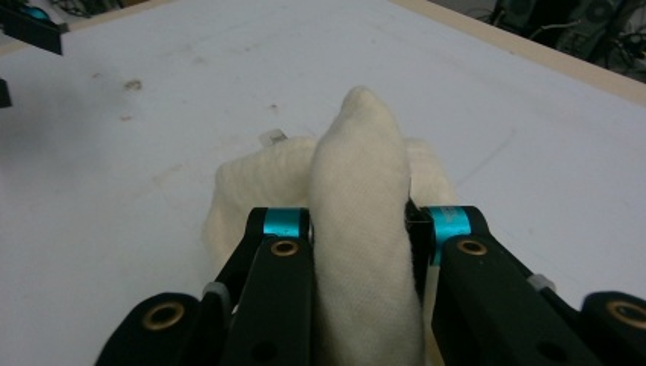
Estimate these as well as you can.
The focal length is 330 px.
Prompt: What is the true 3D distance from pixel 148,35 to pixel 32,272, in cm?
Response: Approximately 31.2 centimetres

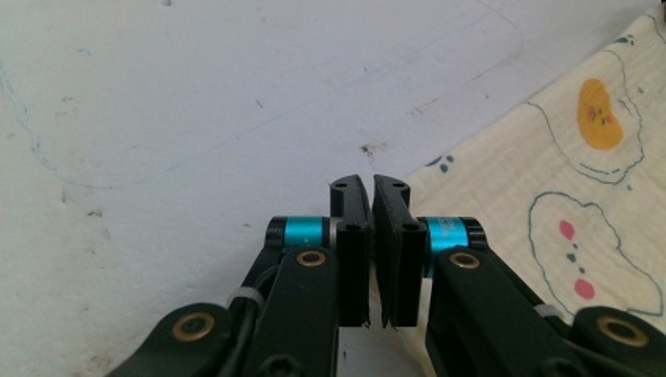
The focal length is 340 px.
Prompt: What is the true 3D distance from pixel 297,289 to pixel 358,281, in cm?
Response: Approximately 2.3 centimetres

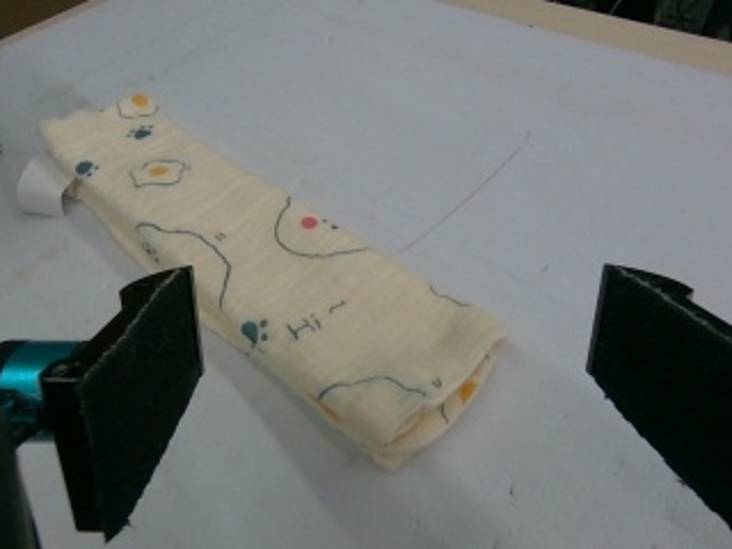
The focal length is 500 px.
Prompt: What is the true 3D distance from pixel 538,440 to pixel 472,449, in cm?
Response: Approximately 2.4 centimetres

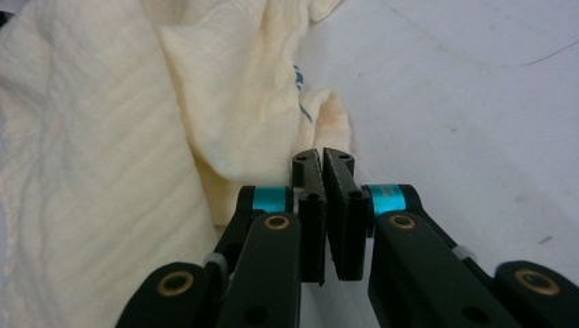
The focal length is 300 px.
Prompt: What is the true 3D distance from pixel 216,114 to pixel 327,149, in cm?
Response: Approximately 4.5 centimetres

